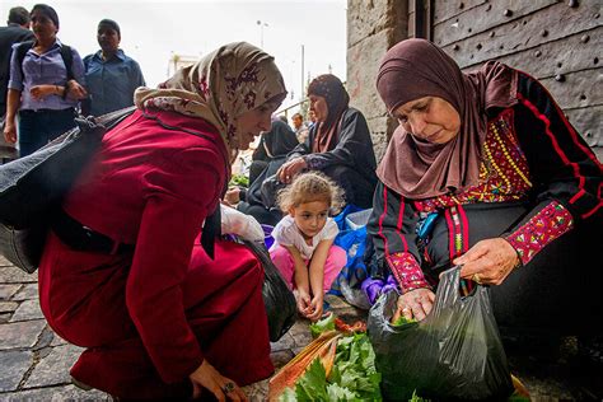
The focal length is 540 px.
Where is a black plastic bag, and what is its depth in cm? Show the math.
Pixel: (275, 295)
Edge pixels: (260, 244), (285, 332)
Span in the image = sqrt((285 - 260)**2 + (332 - 244)**2) = 91 px
True span ~ 27.7 cm
Depth = focal length * true span / span in the image = 540 * 27.7 / 91 = 164.4 cm
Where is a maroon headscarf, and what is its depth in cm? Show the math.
Pixel: (457, 90)
Edge pixels: (425, 197), (449, 56)
Span in the image = sqrt((449 - 425)**2 + (197 - 56)**2) = 143 px
True span ~ 39.4 cm
Depth = focal length * true span / span in the image = 540 * 39.4 / 143 = 148.8 cm
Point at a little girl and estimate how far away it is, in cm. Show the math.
Pixel: (308, 241)
Edge pixels: (308, 173), (308, 318)
Span in the image = 318 - 173 = 145 px
True span ~ 55.9 cm
Depth = focal length * true span / span in the image = 540 * 55.9 / 145 = 208.2 cm
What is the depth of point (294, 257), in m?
2.057
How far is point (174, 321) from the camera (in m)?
1.181
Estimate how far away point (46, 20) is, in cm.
282.2
